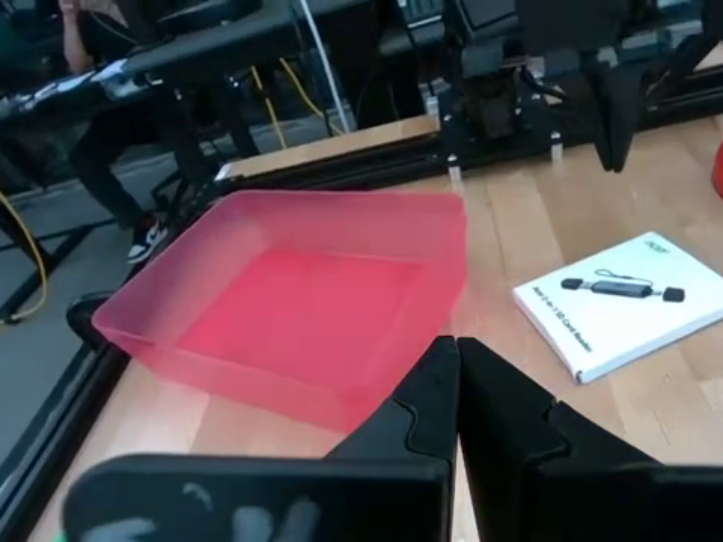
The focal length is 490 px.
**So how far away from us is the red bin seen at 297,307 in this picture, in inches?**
17.0in

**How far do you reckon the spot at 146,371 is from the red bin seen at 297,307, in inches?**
5.4in

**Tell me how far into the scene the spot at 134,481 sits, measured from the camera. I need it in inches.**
1.4in

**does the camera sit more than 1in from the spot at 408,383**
Yes

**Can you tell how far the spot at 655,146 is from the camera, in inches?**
17.9in

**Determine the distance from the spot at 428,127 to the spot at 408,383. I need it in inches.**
23.1in

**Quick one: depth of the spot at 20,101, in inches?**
74.2in

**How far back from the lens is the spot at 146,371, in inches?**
16.9in

